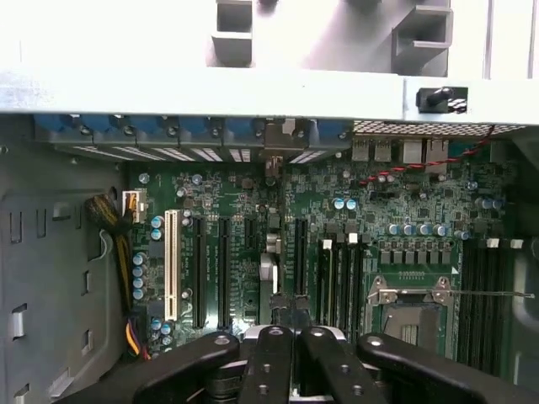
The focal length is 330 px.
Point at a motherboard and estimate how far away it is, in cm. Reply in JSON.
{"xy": [237, 244], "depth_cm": 26.9}
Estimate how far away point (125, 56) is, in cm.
27.1
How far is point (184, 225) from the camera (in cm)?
26.3
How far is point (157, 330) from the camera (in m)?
0.264
